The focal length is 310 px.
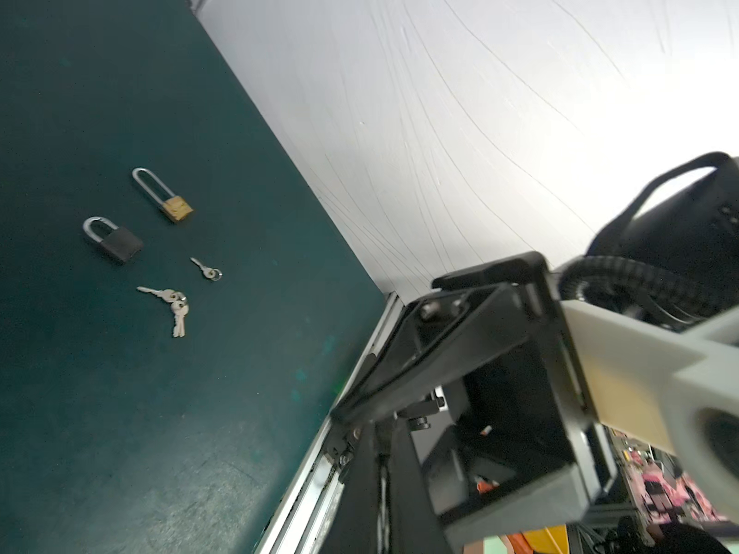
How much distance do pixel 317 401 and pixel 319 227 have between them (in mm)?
315

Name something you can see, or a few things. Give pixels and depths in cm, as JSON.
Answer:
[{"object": "mat", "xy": [61, 407], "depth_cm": 26.9}, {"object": "white side wall", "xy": [660, 72], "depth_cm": 44.9}]

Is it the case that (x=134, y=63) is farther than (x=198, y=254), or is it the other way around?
(x=134, y=63)

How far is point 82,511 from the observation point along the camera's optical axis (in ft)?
0.843

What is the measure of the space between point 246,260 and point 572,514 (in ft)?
1.468

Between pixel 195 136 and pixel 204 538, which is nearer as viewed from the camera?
pixel 204 538

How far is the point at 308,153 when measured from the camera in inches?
27.35

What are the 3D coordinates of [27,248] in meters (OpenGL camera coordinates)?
(-0.308, 0.025, -0.289)

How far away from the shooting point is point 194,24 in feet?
1.904

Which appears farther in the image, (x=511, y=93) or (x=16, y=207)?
(x=511, y=93)

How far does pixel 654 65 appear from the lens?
0.449 m

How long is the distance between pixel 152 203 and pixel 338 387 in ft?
1.167

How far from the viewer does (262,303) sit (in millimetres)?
461

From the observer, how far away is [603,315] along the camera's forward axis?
115 mm

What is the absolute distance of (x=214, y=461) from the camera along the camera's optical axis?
33.9 centimetres

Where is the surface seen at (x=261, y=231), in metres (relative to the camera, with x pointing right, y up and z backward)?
(-0.176, 0.071, -0.512)

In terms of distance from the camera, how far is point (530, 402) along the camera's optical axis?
5.30 inches

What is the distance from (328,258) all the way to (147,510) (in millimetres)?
422
